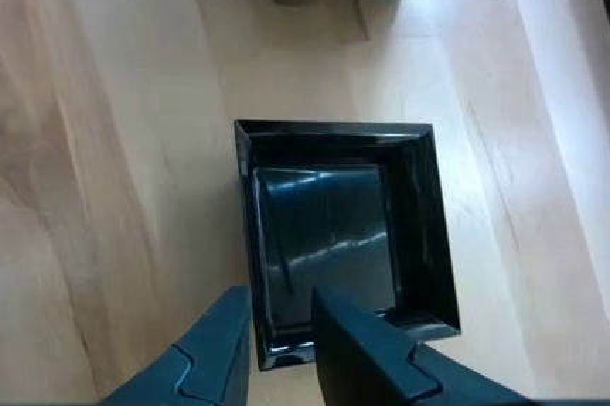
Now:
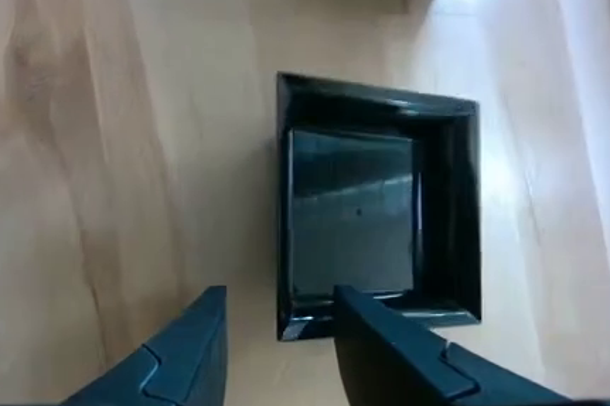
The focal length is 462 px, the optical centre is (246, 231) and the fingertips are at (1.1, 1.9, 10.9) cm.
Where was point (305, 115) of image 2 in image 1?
[267, 155]
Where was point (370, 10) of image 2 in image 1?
[331, 42]
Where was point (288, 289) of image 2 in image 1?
[266, 318]
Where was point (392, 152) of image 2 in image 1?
[359, 178]
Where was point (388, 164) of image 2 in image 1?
[357, 191]
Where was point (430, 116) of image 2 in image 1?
[389, 143]
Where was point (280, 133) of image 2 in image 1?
[244, 176]
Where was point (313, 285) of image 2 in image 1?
[291, 314]
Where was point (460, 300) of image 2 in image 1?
[436, 312]
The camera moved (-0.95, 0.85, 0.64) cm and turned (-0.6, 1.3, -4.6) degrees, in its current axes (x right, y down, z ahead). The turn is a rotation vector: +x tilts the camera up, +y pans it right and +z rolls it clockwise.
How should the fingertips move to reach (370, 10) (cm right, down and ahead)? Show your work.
In image 1: (331, 42)
Lens distortion: small
With the camera's turn undone = (331, 42) rotated by (0.6, -1.3, 4.6) degrees = (336, 44)
Parallax in x = 336 - 370 = -34 px
Pixels from centre = 336 - 246 = 90 px
Depth = (focal length * move right - pixels from centre * move ahead) / parallax = (462 * (-0.95) - 90 * 0.64) / (-34) = (-438.9 - 57.6) / (-34) = -496.5 / (-34) = 14.6 cm
Right of the camera = (x - centre x) * depth / focal length = (370 - 246) * 14.6 / 462 = 3.9 cm
Down from the camera = (y - centre y) * depth / focal length = (10 - 231) * 14.6 / 462 = -7.0 cm
Offset = (right, down, depth) - fingertips = (3.9, -7.0, 14.6) - (1.1, 1.9, 10.9) = (2.8, -8.9, 3.7) cm
Between the fingers? no
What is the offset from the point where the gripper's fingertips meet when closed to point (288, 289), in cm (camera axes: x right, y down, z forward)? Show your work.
In image 1: (266, 318)
Lens distortion: small
With the camera's turn undone = (266, 318) rotated by (0.6, -1.3, 4.6) degrees = (249, 314)
Parallax in x = 249 - 288 = -39 px
Pixels from centre = 249 - 246 = 3 px
Depth = (focal length * move right - pixels from centre * move ahead) / parallax = (462 * (-0.95) - 3 * 0.64) / (-39) = (-438.9 - 1.92) / (-39) = -440.82 / (-39) = 11.3 cm
Right of the camera = (x - centre x) * depth / focal length = (288 - 246) * 11.3 / 462 = 1.0 cm
Down from the camera = (y - centre y) * depth / focal length = (289 - 231) * 11.3 / 462 = 1.4 cm
Offset = (right, down, depth) - fingertips = (1.0, 1.4, 11.3) - (1.1, 1.9, 10.9) = (-0.1, -0.5, 0.4) cm
Between the fingers? maybe
